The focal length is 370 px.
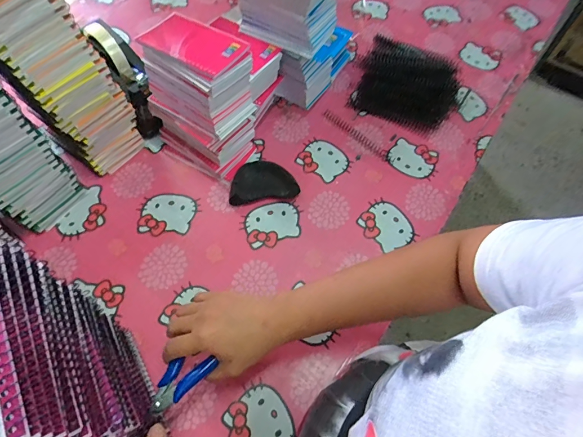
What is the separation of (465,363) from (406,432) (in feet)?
0.18

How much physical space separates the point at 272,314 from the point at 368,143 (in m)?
0.38

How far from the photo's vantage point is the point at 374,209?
57.5 cm

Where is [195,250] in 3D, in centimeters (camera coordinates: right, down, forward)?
(-13.8, 4.7, 53.3)

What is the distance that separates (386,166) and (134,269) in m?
0.42

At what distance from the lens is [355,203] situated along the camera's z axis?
1.902ft

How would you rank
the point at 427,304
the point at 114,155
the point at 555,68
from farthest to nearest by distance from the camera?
the point at 555,68 > the point at 114,155 > the point at 427,304

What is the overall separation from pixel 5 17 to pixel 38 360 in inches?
13.95

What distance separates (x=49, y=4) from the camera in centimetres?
40.3

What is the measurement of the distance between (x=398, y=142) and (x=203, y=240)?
0.37 metres

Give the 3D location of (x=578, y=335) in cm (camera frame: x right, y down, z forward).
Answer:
(14.7, 6.0, 18.9)

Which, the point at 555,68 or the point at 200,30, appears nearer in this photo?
the point at 200,30

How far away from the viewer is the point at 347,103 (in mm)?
668

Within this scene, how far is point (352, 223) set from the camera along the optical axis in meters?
0.56

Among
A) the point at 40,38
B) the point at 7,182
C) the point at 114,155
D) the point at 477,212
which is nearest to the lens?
the point at 40,38

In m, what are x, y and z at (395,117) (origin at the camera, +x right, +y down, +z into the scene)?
(0.187, -0.180, 0.661)

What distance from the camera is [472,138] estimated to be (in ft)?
2.17

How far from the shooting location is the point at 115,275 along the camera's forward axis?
511 millimetres

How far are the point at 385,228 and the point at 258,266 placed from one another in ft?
0.66

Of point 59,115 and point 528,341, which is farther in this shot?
point 59,115

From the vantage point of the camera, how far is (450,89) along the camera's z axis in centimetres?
65.6

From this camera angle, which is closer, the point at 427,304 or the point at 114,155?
the point at 427,304

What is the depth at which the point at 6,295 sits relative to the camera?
231mm
